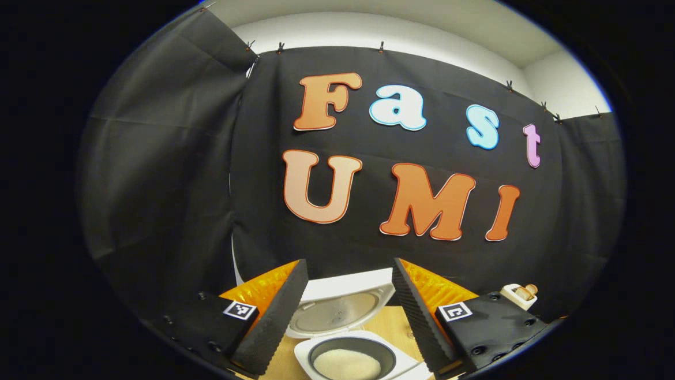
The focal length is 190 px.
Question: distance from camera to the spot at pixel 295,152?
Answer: 27.5 in

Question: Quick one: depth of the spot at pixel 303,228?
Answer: 28.0 in

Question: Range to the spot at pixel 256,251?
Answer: 30.0 in

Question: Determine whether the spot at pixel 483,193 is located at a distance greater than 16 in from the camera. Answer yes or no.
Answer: yes

